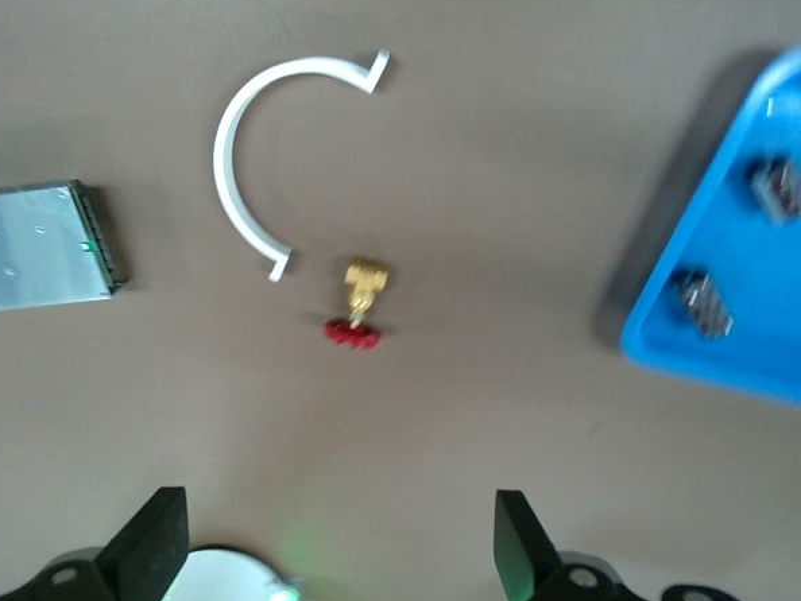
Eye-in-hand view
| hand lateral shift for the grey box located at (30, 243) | 27.3 centimetres left. |
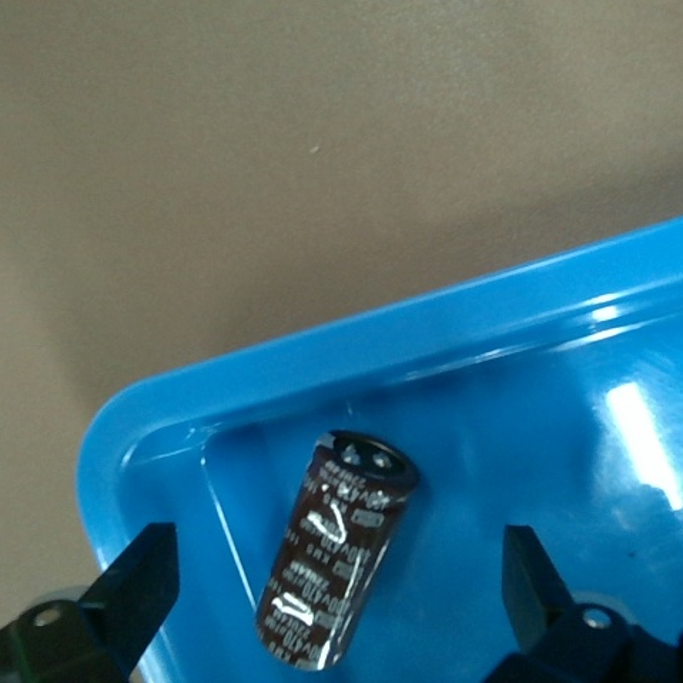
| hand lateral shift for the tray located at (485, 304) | 3.5 centimetres right. |
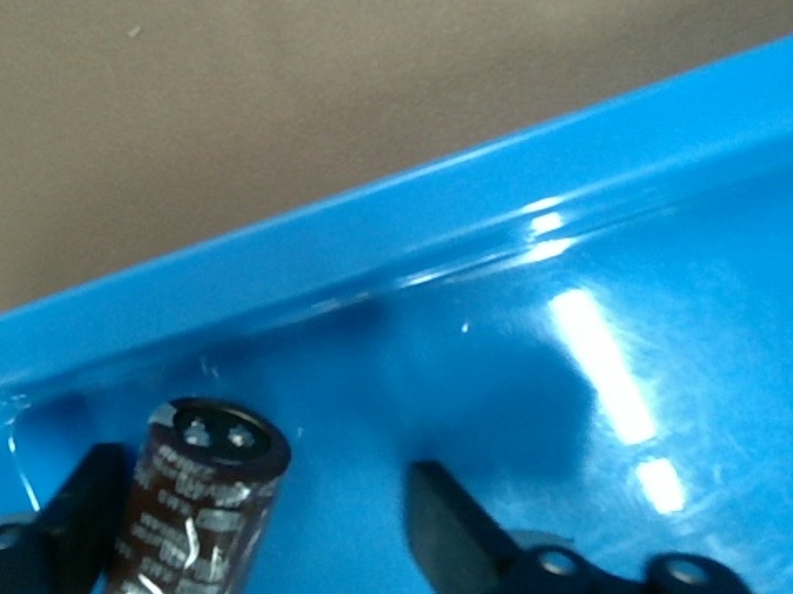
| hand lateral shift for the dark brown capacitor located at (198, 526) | 1.0 centimetres left. |
